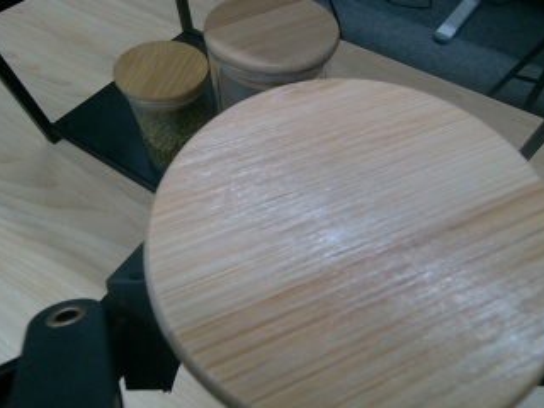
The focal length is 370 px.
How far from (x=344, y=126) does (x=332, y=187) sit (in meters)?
0.017

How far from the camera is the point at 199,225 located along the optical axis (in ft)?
0.235

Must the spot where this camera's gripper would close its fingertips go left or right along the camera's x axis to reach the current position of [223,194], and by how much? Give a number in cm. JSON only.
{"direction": "left", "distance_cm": 2.7}

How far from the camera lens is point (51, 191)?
0.380 meters

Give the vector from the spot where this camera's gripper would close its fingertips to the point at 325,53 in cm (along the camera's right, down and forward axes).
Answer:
(1.3, -9.1, 9.4)

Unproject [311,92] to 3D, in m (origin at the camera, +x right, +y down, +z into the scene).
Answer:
(0.010, -0.027, 0.089)

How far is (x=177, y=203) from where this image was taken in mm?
74

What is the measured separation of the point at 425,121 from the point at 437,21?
2.299 meters

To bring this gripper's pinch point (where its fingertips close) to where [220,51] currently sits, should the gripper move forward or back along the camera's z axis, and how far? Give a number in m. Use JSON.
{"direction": "forward", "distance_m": 0.096}

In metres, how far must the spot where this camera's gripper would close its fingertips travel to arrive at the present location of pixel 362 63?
0.439

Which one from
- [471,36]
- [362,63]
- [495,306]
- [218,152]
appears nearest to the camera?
[495,306]

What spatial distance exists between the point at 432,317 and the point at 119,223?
343 mm

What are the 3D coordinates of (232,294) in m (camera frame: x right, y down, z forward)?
(-0.007, 0.016, 0.064)

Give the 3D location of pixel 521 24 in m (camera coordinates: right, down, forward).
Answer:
(1.348, -0.973, 1.896)

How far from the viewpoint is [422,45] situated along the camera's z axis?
183.8 centimetres

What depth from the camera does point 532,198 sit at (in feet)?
0.234

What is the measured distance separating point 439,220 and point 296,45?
16.7 centimetres

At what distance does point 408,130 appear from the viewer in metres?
0.082

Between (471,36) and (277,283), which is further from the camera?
(471,36)

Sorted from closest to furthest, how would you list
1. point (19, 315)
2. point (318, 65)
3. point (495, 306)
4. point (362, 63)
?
point (495, 306) → point (318, 65) → point (19, 315) → point (362, 63)

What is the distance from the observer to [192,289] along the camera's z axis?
6.5cm

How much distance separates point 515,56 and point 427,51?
1.431 ft

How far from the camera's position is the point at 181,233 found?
2.80 inches

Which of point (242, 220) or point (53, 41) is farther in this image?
point (53, 41)

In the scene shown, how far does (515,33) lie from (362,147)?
2364 millimetres

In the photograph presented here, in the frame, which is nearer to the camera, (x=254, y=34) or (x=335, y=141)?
(x=335, y=141)

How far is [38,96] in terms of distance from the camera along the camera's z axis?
1.485 feet
